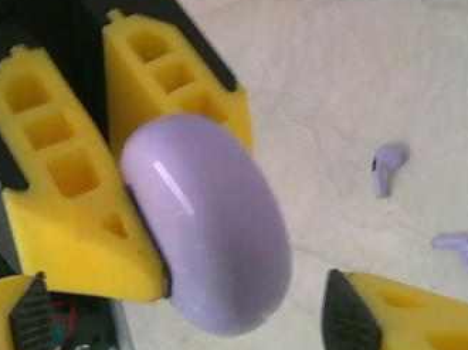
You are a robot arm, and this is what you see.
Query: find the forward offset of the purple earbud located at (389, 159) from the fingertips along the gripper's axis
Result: 22 cm
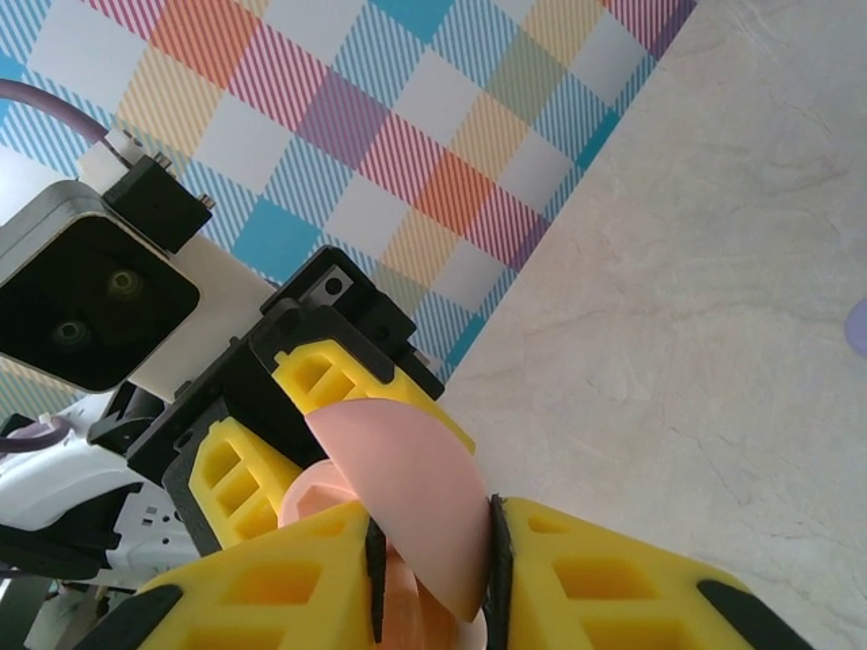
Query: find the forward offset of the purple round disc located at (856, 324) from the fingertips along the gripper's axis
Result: 24 cm
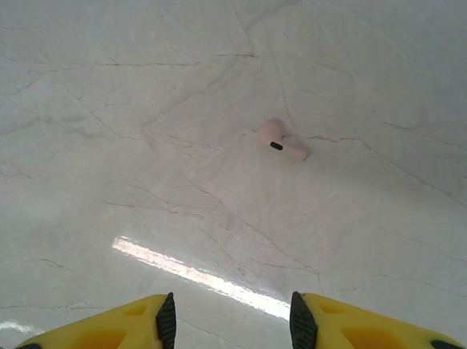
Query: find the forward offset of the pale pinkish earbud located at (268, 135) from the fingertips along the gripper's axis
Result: 12 cm
